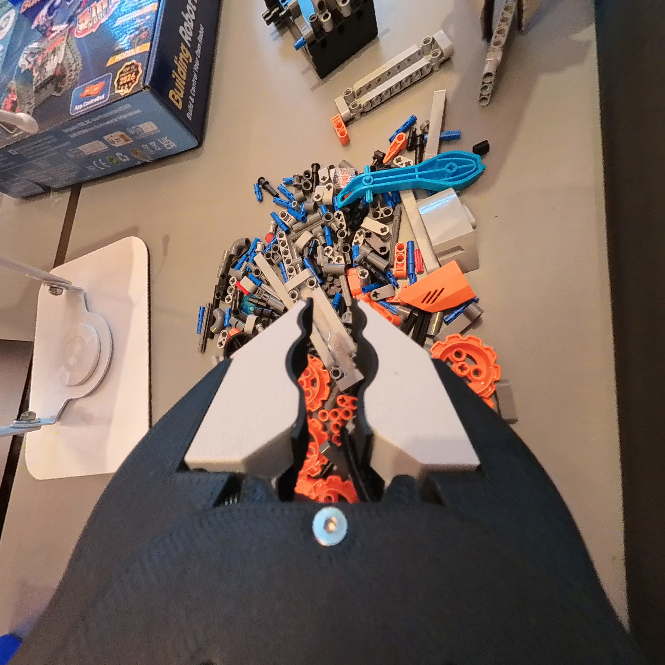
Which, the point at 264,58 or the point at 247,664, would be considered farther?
the point at 264,58

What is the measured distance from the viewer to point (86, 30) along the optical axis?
0.882 feet

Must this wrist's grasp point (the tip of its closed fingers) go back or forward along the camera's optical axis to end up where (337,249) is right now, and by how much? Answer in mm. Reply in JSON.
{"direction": "forward", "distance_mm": 55}

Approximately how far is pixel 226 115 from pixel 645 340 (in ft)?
1.196

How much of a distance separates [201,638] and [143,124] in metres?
0.355

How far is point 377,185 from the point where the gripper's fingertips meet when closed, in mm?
96

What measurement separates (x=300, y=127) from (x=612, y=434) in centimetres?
30.4

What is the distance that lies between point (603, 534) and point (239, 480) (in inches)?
7.29

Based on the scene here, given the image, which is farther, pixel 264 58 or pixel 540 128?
pixel 264 58

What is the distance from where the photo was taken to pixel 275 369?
0.089 metres

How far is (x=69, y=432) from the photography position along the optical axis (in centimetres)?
27.1

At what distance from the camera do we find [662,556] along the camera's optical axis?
0.122 metres

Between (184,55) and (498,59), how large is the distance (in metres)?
0.268

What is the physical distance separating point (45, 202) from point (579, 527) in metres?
0.602

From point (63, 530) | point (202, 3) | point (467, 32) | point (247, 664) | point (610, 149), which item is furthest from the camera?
point (202, 3)

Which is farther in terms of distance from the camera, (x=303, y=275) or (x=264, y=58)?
(x=264, y=58)

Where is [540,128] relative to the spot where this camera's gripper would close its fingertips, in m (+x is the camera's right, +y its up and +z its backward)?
(0.133, 0.115, -0.027)

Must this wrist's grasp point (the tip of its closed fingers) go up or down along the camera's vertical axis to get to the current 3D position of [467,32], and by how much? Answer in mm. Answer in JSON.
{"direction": "up", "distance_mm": 205}

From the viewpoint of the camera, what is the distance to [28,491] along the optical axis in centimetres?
28.2

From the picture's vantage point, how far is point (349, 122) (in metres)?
0.228

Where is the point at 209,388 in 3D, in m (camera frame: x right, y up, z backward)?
(-0.036, -0.017, -0.083)

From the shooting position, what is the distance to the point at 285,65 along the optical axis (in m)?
0.260

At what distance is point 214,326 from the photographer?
0.749ft

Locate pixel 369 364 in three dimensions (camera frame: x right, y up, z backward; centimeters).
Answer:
(1.3, -1.1, -9.7)

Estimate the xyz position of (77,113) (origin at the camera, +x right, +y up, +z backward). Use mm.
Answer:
(-232, 199, -254)

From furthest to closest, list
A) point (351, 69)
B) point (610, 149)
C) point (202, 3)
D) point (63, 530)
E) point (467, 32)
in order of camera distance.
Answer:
1. point (202, 3)
2. point (63, 530)
3. point (351, 69)
4. point (467, 32)
5. point (610, 149)

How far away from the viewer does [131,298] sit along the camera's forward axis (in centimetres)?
27.3
